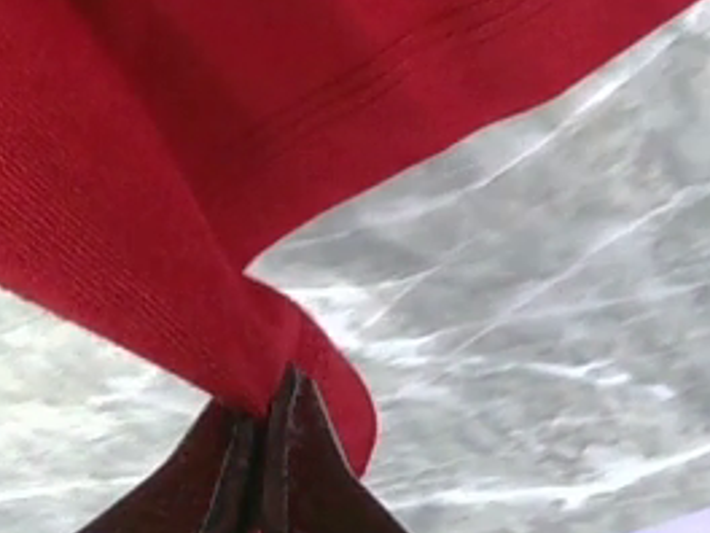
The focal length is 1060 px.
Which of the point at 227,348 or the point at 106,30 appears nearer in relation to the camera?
the point at 227,348

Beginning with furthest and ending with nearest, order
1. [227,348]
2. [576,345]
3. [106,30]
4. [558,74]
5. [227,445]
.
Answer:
[576,345], [558,74], [106,30], [227,348], [227,445]

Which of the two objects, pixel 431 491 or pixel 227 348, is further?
pixel 431 491

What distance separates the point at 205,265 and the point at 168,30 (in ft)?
0.150

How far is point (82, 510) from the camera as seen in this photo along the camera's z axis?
10.58 inches

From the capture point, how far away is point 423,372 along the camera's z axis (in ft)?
0.791

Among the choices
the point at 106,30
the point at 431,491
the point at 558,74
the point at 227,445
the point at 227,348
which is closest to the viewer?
the point at 227,445

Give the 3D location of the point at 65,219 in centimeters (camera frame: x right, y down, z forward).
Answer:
(-3.5, -0.6, 12.5)

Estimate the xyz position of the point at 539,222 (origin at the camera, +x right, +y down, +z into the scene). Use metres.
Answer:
(0.036, -0.009, 0.208)

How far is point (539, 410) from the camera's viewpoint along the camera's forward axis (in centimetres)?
25.6

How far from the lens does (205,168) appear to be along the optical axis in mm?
178

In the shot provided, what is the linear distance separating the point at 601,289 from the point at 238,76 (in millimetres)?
97

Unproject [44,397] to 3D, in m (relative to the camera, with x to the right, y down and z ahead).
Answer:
(-0.069, 0.029, 0.232)

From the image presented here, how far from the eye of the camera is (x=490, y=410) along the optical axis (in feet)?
0.834

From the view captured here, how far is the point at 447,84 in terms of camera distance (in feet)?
0.577

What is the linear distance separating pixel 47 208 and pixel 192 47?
51 mm

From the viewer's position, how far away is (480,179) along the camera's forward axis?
0.198m

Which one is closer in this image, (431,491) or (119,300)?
(119,300)

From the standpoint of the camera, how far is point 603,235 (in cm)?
21.4

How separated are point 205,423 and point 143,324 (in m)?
0.017

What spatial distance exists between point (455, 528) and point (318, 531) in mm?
215

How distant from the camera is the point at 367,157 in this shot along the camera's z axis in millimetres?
186

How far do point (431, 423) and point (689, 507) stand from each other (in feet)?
0.302
